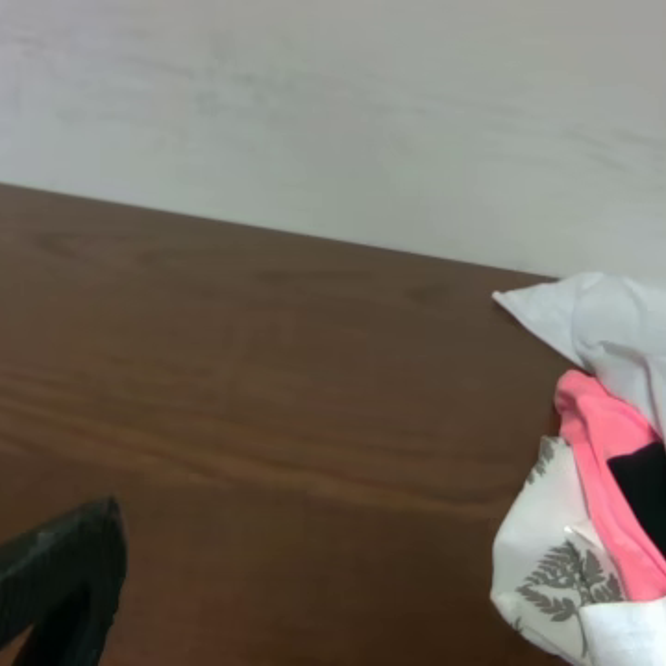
Measure how far the black fabric at (641, 470) is from the gripper's fingertips. Round it. Tell me briefly. Answer: I'd put it at 27 centimetres.
